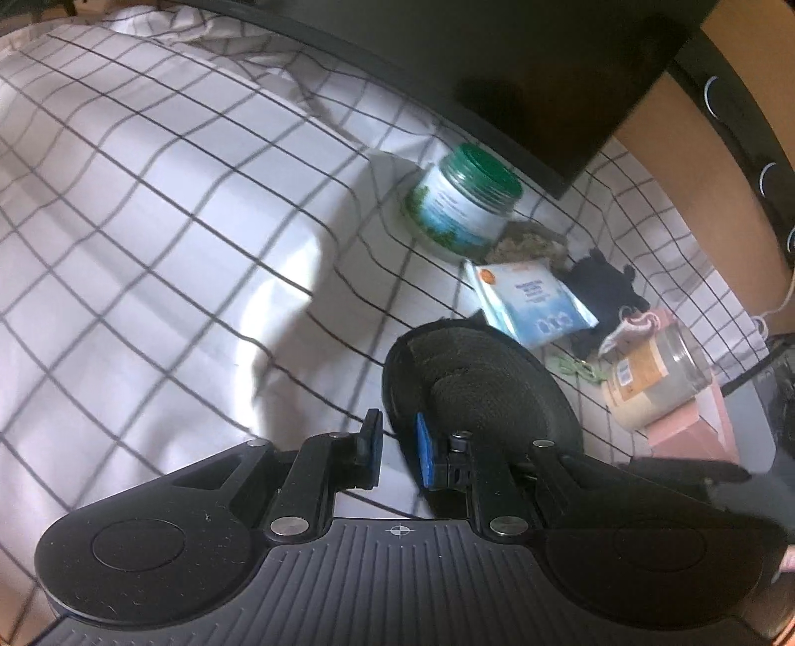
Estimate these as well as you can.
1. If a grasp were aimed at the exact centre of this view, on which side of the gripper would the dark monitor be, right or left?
Right
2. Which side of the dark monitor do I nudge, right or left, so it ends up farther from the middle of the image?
Left
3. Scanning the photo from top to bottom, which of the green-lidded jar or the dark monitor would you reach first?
The dark monitor
